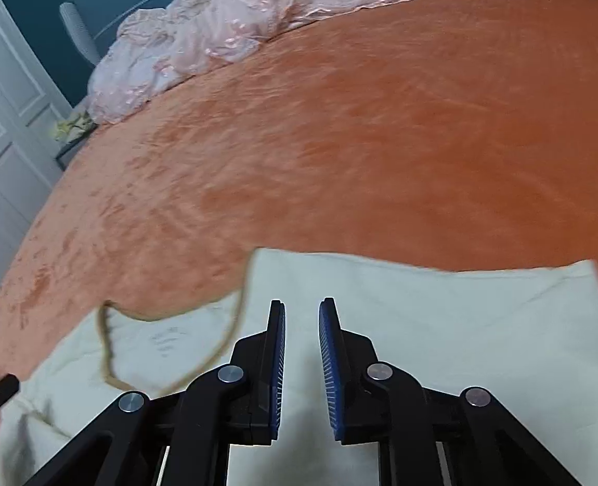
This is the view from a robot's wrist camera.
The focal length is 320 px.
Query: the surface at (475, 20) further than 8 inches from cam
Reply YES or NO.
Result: YES.
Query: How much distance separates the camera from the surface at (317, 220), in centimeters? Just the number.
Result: 26.1
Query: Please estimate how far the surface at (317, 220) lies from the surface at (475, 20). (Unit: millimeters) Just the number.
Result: 550
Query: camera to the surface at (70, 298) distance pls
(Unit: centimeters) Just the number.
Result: 34.2
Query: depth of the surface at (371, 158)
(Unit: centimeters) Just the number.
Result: 28.3
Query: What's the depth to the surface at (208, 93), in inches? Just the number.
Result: 24.8
